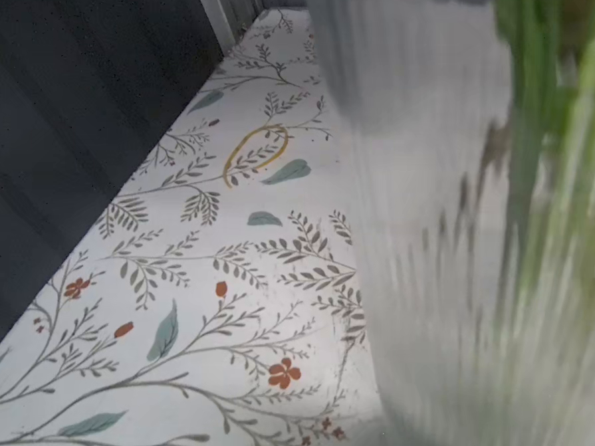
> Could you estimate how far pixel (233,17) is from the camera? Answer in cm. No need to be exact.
52 centimetres
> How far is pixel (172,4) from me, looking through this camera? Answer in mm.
467 millimetres
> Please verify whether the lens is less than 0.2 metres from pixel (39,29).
no
